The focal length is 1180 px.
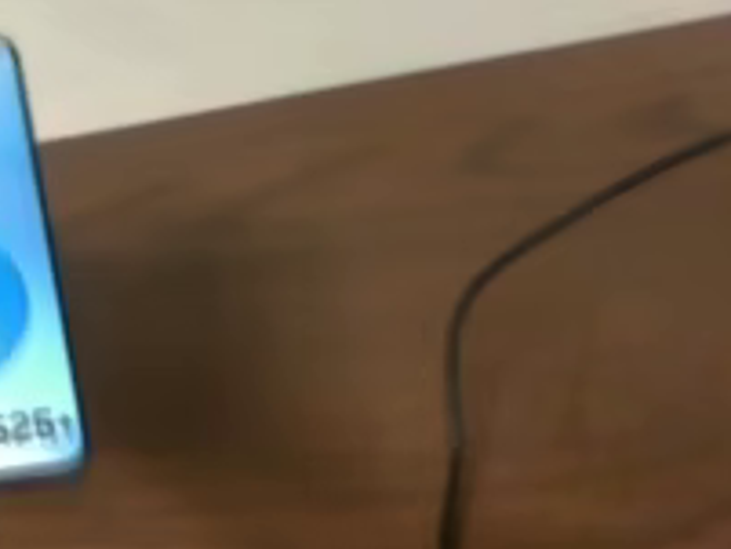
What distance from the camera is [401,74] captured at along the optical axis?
710 millimetres

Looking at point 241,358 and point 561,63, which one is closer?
point 241,358

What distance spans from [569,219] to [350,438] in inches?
6.27

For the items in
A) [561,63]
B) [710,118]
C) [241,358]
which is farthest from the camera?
[561,63]

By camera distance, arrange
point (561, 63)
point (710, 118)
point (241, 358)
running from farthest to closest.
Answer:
point (561, 63), point (710, 118), point (241, 358)

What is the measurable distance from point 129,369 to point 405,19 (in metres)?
0.256

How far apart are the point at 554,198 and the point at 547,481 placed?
17.1 cm

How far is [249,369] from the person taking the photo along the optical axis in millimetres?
567

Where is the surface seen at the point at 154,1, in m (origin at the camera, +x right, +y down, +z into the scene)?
(-0.119, -0.155, 0.664)

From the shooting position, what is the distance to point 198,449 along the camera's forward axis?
53.5cm

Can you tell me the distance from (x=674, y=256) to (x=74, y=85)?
344 mm

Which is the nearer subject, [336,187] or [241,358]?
[241,358]

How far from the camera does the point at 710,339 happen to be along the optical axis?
54.6 centimetres

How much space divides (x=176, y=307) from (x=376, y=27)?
0.202m

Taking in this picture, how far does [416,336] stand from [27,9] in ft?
0.969

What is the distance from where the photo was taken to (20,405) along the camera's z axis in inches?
12.17

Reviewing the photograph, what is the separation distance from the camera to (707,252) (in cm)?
58.3

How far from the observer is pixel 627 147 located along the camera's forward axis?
2.107 ft

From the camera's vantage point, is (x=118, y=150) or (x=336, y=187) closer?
(x=336, y=187)

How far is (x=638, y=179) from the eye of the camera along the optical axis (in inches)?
24.41

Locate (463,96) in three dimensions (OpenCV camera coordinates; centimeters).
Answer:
(5.0, -9.9, 69.3)

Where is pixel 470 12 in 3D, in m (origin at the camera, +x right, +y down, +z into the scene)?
(0.053, -0.144, 0.685)

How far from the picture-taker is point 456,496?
19.77 inches
